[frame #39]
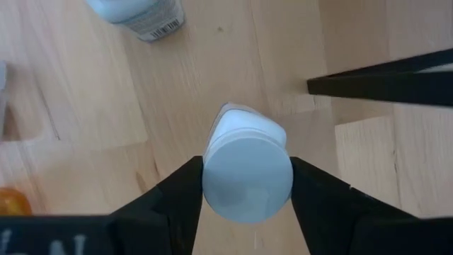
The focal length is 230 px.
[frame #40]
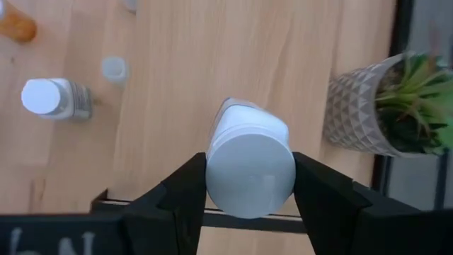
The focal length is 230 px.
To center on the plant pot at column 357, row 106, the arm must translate right.
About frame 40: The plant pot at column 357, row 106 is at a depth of 29 centimetres.
